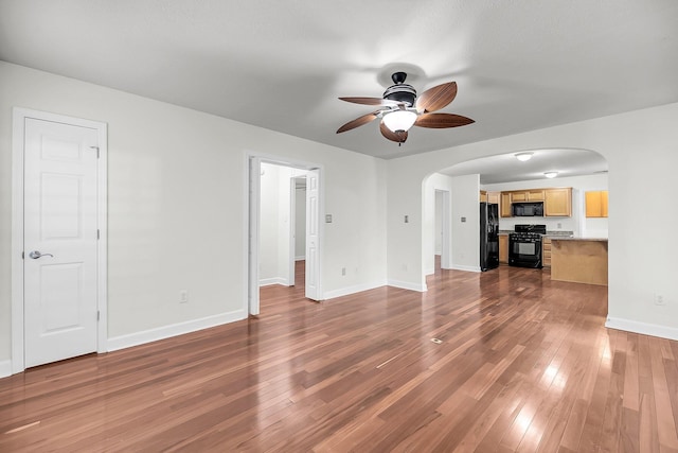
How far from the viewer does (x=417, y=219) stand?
17.5 ft

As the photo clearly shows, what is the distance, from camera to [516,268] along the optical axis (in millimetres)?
7668

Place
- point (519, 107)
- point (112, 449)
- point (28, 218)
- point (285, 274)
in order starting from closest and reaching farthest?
point (112, 449), point (28, 218), point (519, 107), point (285, 274)

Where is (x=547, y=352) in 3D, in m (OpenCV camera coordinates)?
(1.99, 1.20, 2.79)

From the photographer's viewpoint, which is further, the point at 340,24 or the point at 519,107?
the point at 519,107

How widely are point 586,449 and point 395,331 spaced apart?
1.88 m

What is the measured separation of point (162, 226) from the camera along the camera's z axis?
314cm

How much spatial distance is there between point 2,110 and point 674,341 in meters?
6.64

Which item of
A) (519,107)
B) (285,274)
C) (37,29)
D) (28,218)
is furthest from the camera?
(285,274)

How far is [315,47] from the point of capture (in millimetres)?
2115

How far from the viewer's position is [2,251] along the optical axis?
2.34 meters

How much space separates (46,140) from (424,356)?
12.7 feet

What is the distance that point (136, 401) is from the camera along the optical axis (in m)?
2.03

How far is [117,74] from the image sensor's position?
8.40ft

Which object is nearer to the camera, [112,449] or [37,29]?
[112,449]

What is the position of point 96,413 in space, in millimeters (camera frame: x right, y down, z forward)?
(-1579, 1216, 1906)

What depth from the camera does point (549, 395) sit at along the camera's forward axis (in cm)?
211

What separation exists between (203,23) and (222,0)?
28 cm

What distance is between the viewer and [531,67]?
93.4 inches

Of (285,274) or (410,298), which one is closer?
(410,298)

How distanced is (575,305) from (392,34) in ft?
15.4

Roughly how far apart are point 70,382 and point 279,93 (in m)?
2.99

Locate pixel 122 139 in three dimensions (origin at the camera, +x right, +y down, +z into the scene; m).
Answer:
(-2.15, -0.86, 2.90)
